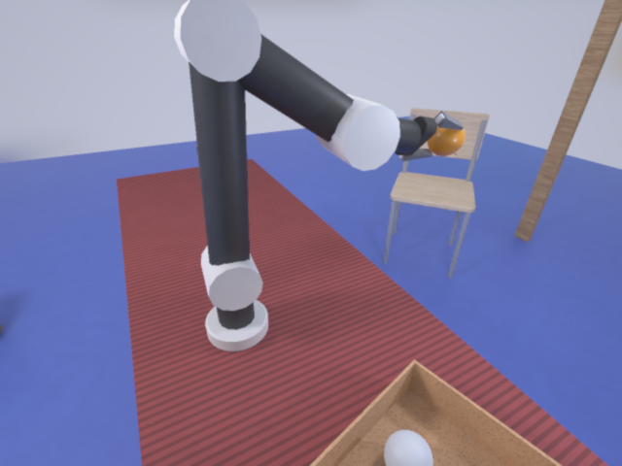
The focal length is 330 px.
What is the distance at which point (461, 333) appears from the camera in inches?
62.22

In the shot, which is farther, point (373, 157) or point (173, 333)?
point (173, 333)

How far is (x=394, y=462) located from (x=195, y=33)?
0.61m

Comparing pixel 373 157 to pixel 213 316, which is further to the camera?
pixel 213 316

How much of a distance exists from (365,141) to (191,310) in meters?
0.55

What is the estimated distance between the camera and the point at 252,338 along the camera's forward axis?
0.67 meters

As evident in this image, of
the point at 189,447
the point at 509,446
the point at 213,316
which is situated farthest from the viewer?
the point at 213,316

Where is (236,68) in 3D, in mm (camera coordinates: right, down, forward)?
(-96, -213, 430)

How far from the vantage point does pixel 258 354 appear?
66.3 cm

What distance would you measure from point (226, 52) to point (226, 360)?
1.752 ft

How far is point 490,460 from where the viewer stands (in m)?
0.50

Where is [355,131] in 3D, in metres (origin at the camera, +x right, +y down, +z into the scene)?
(0.064, -0.147, 0.480)

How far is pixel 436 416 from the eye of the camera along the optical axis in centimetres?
55.6

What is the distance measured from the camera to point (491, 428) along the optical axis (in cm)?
49.0

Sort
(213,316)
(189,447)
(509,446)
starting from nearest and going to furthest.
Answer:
(509,446), (189,447), (213,316)

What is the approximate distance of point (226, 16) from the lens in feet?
1.31

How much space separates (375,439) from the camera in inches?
20.64

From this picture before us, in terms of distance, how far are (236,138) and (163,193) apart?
3.124 ft

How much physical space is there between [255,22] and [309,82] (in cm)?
9.9

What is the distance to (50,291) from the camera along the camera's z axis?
1.79m

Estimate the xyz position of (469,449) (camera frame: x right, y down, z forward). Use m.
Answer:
(0.245, 0.335, 0.513)

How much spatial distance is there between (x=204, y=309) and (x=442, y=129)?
25.54 inches
